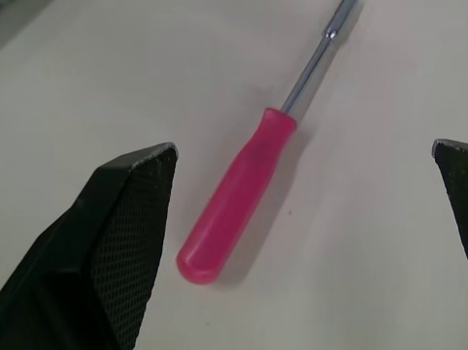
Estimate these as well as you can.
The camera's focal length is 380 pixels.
The handle at (210, 243) measures 1.9 centimetres across.
The longest measurement of the handle at (210, 243) is around 8.6 centimetres.
